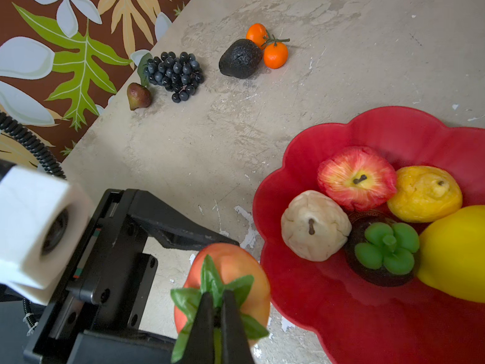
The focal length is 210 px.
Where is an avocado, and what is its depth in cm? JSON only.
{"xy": [242, 57], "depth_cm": 36.1}
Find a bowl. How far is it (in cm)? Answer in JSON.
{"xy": [408, 328], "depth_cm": 19.3}
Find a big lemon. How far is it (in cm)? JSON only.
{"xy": [454, 259], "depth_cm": 17.2}
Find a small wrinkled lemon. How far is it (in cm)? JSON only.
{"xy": [427, 199], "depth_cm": 19.5}
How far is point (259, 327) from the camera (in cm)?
9.5
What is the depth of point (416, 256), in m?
0.187
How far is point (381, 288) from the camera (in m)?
0.219
